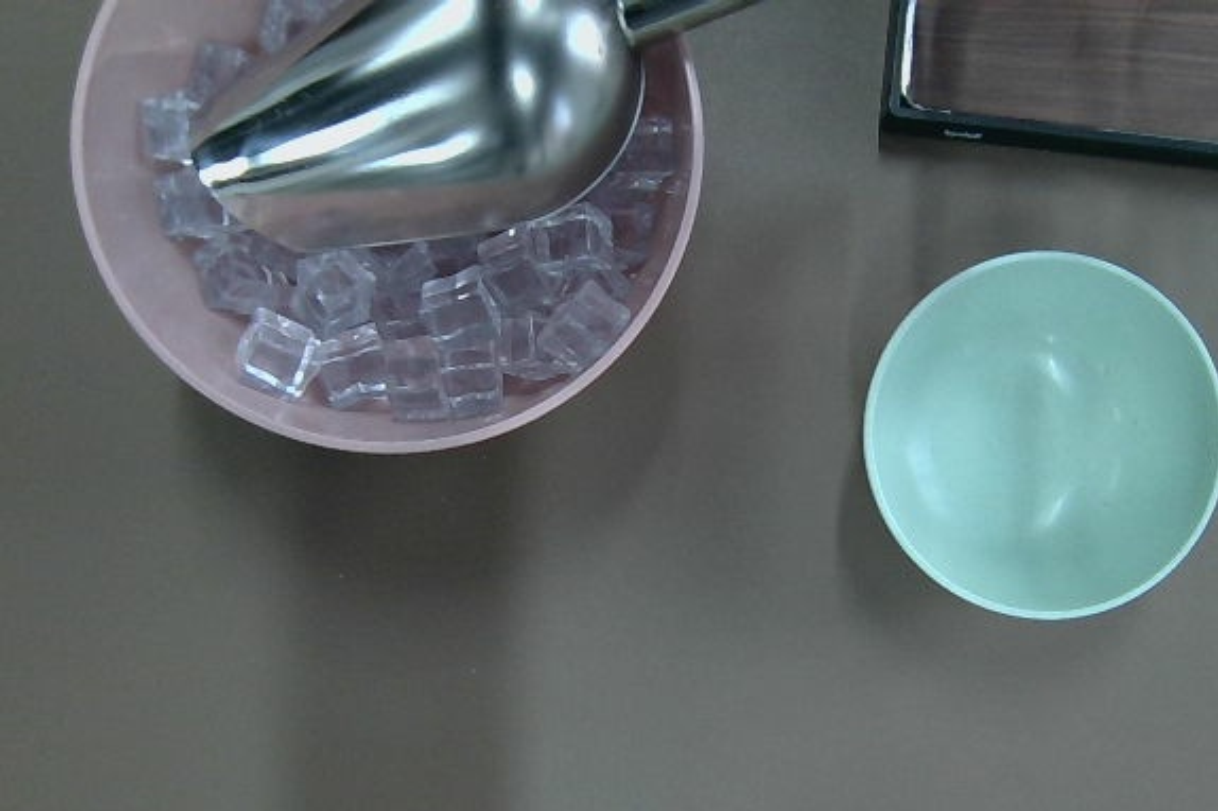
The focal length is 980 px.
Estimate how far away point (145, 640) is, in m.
0.398
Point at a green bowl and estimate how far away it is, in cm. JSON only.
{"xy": [1049, 436], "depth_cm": 40.9}
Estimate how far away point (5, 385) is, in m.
0.398
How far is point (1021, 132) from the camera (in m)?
0.411
